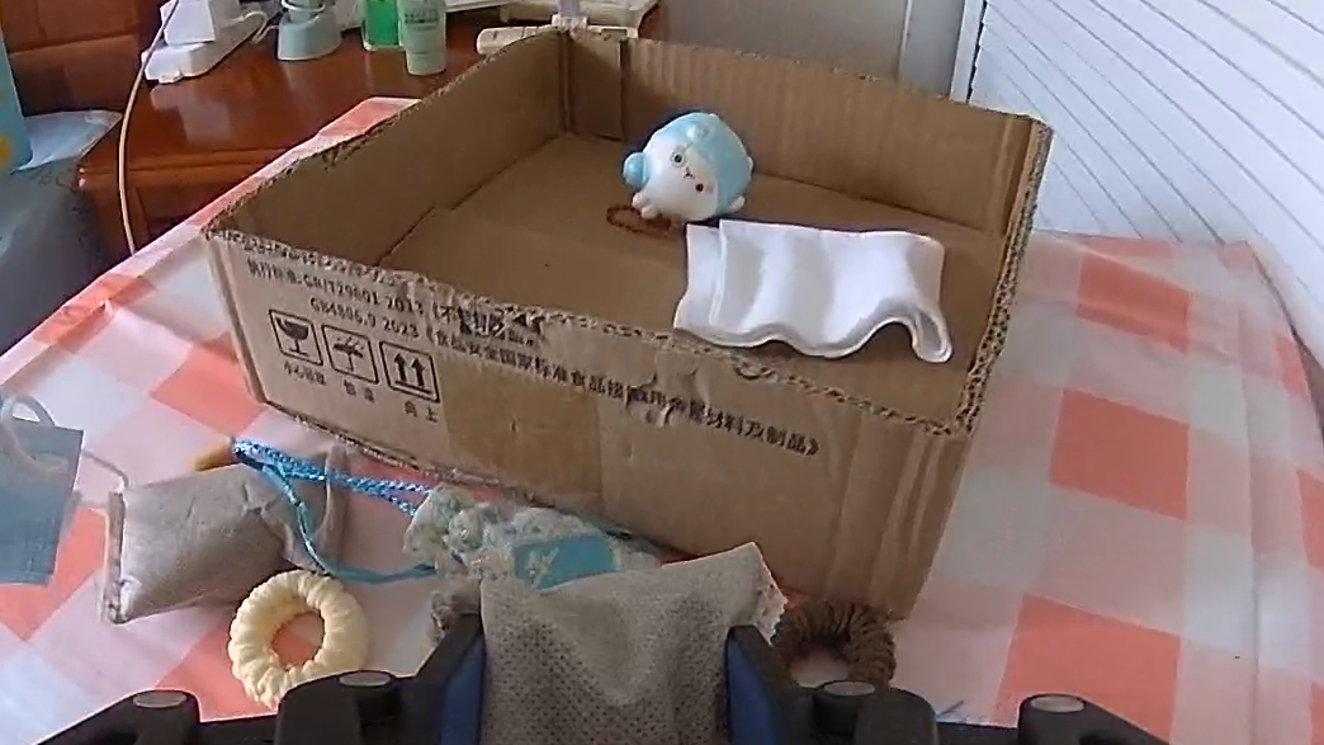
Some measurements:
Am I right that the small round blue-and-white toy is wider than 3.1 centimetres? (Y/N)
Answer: Y
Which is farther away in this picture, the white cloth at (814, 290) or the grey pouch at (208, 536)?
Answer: the white cloth
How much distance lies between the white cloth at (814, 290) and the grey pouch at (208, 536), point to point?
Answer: about 23.3 centimetres
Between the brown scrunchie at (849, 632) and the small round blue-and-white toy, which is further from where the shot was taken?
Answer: the small round blue-and-white toy
